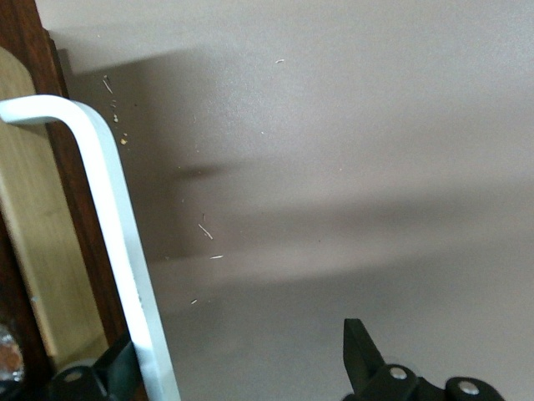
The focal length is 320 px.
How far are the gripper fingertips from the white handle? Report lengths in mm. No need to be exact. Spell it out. One hundred thirty-two millimetres
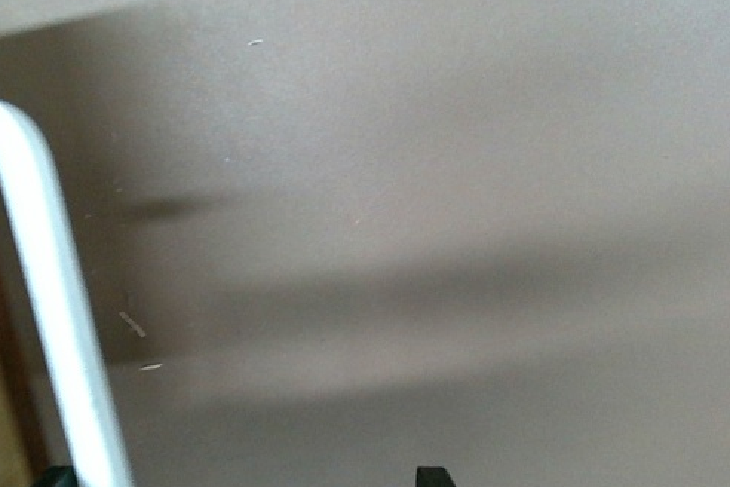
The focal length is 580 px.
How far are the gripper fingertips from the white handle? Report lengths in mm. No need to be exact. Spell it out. One hundred ten millimetres
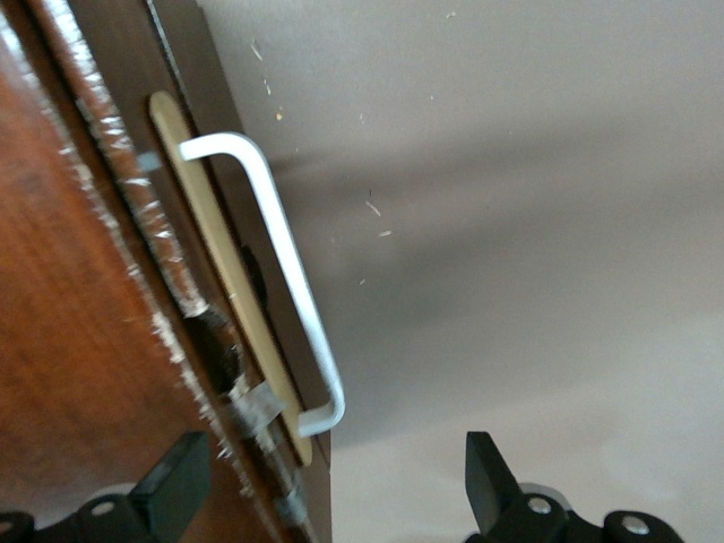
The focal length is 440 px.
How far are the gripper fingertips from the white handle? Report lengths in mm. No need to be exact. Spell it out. Eighty-one millimetres
